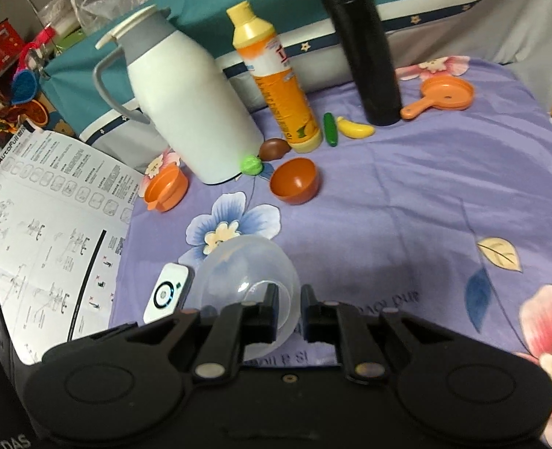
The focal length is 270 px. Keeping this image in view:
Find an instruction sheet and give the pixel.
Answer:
[41,221]

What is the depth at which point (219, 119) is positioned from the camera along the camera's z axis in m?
0.386

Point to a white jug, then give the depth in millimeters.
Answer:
(191, 111), 358 millimeters

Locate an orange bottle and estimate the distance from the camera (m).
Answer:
(279, 89), 0.322 m

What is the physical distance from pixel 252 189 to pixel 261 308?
326 mm

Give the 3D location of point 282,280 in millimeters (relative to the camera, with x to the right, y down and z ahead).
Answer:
(4, 34, 161)

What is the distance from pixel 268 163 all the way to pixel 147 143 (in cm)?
36.2

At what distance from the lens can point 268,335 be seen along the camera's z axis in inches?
3.75

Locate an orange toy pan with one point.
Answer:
(444, 95)

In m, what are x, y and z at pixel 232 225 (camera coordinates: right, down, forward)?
(-0.064, 0.001, 0.394)

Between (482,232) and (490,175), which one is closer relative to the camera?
(482,232)

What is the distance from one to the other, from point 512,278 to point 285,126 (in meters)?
0.344

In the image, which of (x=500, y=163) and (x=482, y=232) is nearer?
(x=482, y=232)

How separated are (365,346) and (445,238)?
0.773ft

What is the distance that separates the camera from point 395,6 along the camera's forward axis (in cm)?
26.6

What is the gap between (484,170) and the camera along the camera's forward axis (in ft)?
0.839

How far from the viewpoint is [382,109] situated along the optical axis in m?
0.351

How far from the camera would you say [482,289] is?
0.648 ft

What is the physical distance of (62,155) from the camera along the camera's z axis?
0.534 metres

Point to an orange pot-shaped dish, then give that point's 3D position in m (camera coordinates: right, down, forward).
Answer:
(167, 192), at (-0.195, -0.057, 0.460)

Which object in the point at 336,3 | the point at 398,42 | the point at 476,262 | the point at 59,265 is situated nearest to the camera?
the point at 476,262

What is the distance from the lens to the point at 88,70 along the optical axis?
1.460ft

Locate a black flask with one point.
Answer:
(367, 53)
